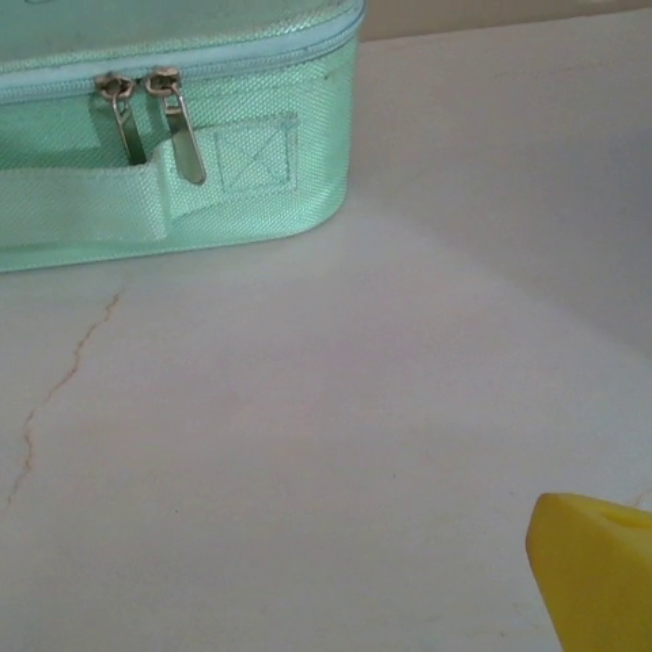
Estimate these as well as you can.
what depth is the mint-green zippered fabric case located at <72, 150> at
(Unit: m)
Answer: approximately 0.189 m
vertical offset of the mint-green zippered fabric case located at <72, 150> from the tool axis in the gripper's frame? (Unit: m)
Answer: up by 0.046 m
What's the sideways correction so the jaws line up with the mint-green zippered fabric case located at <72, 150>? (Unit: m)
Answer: left by 0.065 m
